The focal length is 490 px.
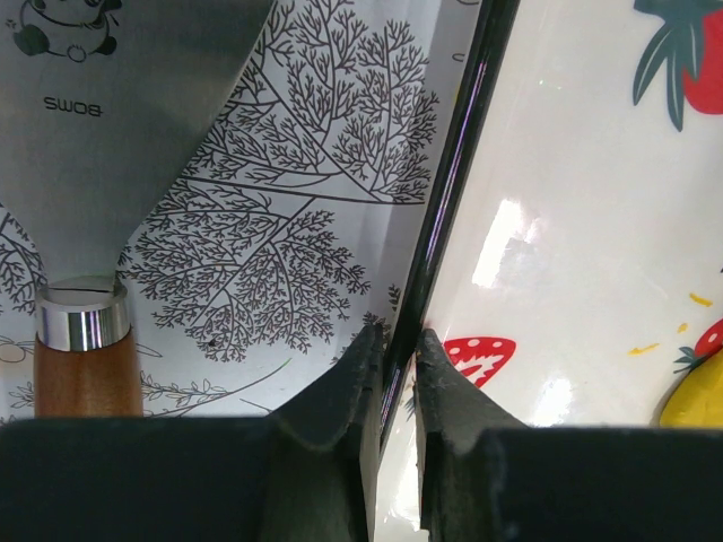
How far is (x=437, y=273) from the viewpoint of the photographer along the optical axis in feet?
0.473

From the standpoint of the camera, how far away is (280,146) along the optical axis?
0.413 ft

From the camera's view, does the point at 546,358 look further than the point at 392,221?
Yes

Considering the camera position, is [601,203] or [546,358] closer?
[601,203]

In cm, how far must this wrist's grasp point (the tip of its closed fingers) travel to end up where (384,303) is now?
1.3

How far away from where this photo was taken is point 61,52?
4.12 inches

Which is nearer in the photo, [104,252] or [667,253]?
[104,252]

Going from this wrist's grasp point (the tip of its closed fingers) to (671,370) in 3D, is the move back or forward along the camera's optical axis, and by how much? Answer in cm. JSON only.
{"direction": "forward", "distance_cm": 3.9}

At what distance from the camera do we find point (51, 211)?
117 mm

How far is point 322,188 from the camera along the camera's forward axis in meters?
0.133

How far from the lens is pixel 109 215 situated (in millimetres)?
120

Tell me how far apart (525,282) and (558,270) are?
0.012 metres

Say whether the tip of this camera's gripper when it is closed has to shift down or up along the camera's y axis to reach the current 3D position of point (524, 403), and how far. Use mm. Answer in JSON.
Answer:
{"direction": "down", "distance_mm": 31}

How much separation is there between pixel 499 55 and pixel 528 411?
130 mm

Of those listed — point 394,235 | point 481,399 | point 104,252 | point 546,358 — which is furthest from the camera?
point 546,358

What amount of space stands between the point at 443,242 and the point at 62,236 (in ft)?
0.314

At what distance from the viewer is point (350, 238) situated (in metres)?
0.143

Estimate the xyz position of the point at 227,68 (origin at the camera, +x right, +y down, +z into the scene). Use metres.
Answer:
(-0.030, -0.046, 0.112)

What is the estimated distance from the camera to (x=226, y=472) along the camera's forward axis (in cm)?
3.4

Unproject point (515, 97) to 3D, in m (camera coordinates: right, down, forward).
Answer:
(0.040, -0.045, 0.123)

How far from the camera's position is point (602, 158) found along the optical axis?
5.32 inches

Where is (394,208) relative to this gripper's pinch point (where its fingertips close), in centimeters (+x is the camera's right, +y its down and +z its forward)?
(-0.1, -3.8, -0.9)

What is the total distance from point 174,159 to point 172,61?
22 millimetres

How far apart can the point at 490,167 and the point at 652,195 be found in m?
0.057

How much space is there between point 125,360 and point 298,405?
2.65 inches

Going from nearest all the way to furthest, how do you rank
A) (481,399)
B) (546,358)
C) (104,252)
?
(481,399), (104,252), (546,358)

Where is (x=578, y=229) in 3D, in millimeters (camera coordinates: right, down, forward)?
(68, -13, 146)
